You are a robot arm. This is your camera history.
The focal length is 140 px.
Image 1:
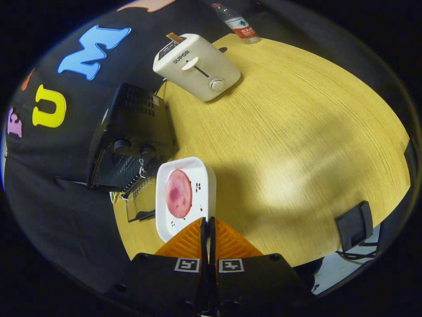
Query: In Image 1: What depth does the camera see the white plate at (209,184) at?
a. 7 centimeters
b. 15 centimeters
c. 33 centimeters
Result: b. 15 centimeters
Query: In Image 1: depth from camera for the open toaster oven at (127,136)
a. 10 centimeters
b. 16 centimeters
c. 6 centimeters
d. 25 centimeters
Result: d. 25 centimeters
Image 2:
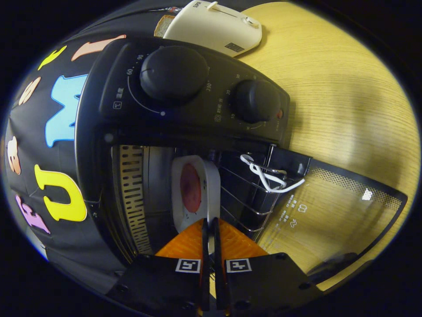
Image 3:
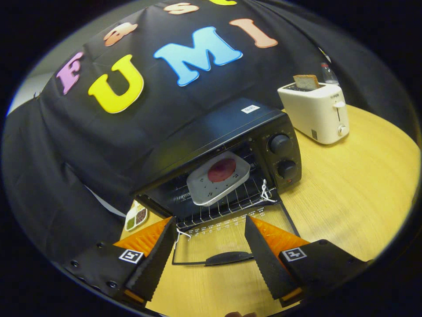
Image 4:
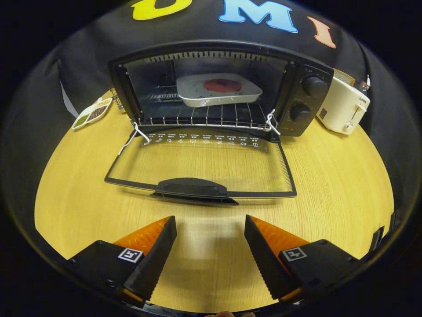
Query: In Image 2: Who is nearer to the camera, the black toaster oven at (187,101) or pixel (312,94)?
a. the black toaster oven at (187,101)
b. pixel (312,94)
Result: a. the black toaster oven at (187,101)
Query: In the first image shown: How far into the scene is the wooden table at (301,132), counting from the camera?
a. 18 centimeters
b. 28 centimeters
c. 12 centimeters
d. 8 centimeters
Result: a. 18 centimeters
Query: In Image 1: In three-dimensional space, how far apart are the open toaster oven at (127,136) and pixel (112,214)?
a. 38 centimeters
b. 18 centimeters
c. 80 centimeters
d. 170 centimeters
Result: c. 80 centimeters
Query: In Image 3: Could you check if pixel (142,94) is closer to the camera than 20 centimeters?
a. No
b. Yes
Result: a. No
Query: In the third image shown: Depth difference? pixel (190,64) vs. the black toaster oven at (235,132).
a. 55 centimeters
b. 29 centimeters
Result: b. 29 centimeters
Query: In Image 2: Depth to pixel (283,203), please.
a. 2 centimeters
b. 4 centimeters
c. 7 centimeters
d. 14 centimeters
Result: d. 14 centimeters
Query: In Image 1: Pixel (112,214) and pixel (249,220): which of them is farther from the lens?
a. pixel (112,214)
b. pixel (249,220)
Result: a. pixel (112,214)
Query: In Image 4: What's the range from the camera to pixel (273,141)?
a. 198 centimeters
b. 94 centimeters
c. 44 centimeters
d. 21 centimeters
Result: d. 21 centimeters
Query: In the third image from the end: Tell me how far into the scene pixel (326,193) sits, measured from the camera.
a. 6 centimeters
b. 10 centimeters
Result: b. 10 centimeters
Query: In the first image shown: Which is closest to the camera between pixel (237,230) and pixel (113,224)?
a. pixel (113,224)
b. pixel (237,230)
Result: b. pixel (237,230)
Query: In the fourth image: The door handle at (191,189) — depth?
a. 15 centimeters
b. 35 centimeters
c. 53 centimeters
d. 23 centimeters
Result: a. 15 centimeters
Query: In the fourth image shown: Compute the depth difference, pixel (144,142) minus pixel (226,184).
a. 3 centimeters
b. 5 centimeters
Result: b. 5 centimeters
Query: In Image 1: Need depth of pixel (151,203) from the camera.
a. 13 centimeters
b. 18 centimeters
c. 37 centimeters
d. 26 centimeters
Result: c. 37 centimeters
